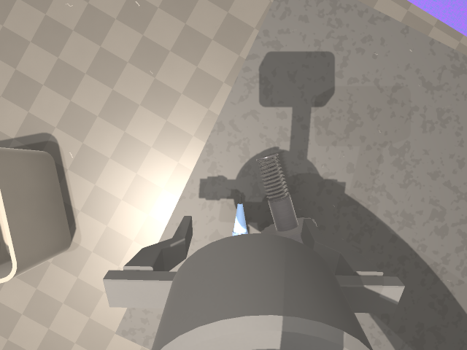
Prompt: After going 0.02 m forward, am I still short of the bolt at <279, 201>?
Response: yes

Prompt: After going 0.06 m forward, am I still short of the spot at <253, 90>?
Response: yes

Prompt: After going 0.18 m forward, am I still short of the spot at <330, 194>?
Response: no

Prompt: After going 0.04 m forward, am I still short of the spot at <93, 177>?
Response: yes

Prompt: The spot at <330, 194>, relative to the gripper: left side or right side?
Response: right

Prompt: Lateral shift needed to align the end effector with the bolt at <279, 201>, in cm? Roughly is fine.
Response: 3 to the right

